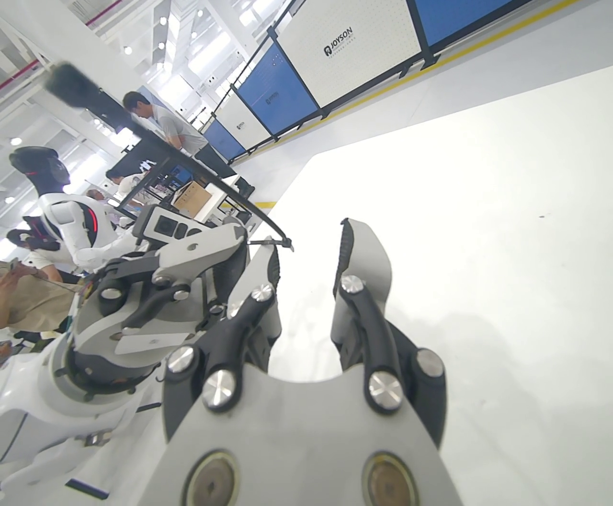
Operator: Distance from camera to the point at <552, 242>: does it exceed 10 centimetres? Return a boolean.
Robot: True
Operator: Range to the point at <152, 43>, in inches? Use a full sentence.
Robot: The camera sees the point at <152, 43> at a depth of 160.6 inches.
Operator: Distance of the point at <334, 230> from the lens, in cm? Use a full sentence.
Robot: The point at <334, 230> is at a depth of 39.8 centimetres.
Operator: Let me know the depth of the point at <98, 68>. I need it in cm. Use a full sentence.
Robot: The camera is separated from the point at <98, 68> by 365.4 centimetres.
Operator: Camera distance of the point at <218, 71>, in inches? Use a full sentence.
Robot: The camera is separated from the point at <218, 71> by 168.8 inches.
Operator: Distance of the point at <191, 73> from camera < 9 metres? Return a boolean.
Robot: True
